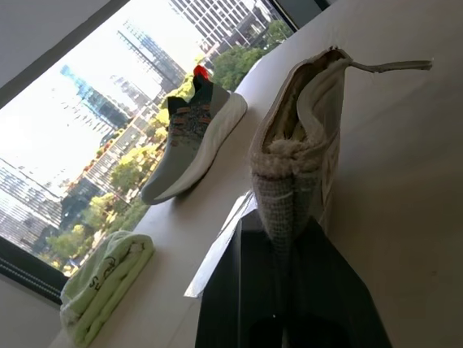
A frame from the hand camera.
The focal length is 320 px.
> What's your best estimate of how long the fabric at (93,293) is (cm)? Tell me briefly.
Roughly 13.7 cm.
> Estimate the distance between the camera and the fabric at (93,293). Answer in cm. Tell me briefly.
About 38.3 cm.
